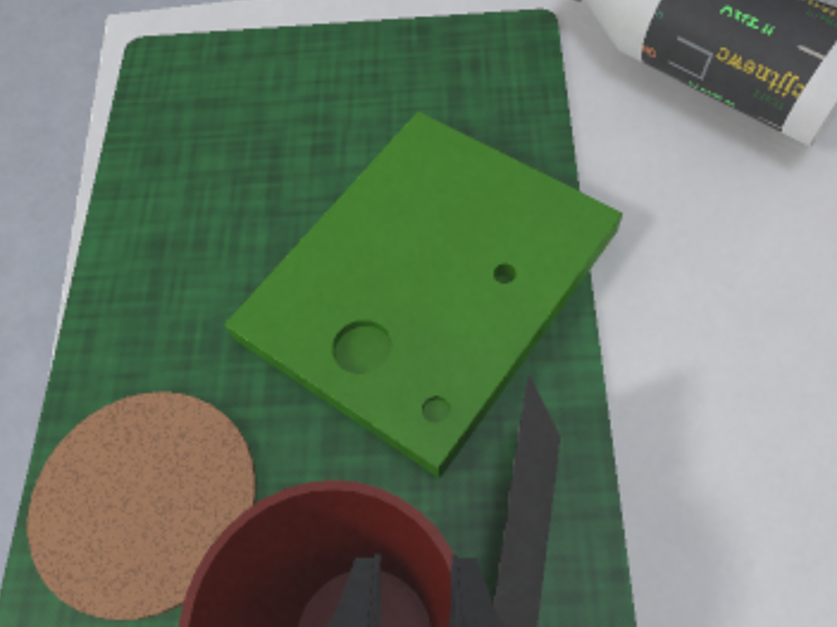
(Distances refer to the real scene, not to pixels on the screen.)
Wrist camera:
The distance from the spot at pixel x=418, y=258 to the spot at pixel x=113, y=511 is 17 centimetres.
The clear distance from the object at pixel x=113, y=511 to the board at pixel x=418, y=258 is 3 centimetres.
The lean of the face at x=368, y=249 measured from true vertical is 90°.
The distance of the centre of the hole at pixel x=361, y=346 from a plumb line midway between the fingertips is 13 centimetres.
